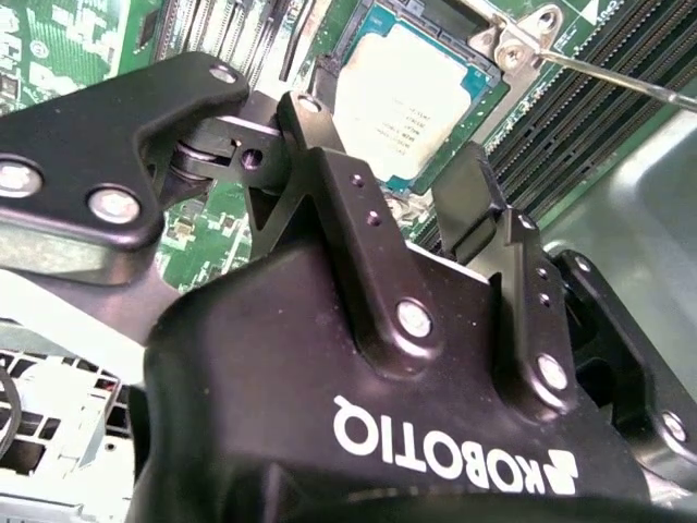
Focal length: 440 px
Query: The surface at (x=588, y=231) from the surface at (x=574, y=133), distance? Answer in a sentence.
Result: distance from the surface at (x=588, y=231) to the surface at (x=574, y=133) is roughly 40 mm
Query: Which is closest to the camera between the surface at (x=649, y=105) and the surface at (x=175, y=116)? Answer in a sentence.
Result: For the surface at (x=649, y=105) versus the surface at (x=175, y=116), closer to the camera is the surface at (x=175, y=116).
Query: Which has the larger distance to the camera, the surface at (x=588, y=231) or the surface at (x=606, y=59)? Answer in a sentence.
Result: Between the surface at (x=588, y=231) and the surface at (x=606, y=59), the greater distance from the camera belongs to the surface at (x=588, y=231).
Query: Can you tell how far the surface at (x=614, y=27) is from the camera? Answer in a sentence.
Result: Measured from the camera, the surface at (x=614, y=27) is 133 mm away.
Query: need distance the surface at (x=649, y=105) to the surface at (x=569, y=105)
Answer in a sentence.
Result: The actual distance between the surface at (x=649, y=105) and the surface at (x=569, y=105) is close to 28 mm.
Query: How far does the surface at (x=606, y=59) sit from the surface at (x=175, y=116)? Answer in a sentence.
Result: Between the surface at (x=175, y=116) and the surface at (x=606, y=59), the distance is 137 mm.
Query: The surface at (x=574, y=133) — depth? Answer in a sentence.
Result: In camera coordinates, the surface at (x=574, y=133) has a depth of 157 mm.
Query: The surface at (x=569, y=105) — depth? Answer in a sentence.
Result: The estimated depth of the surface at (x=569, y=105) from the camera is 149 mm.
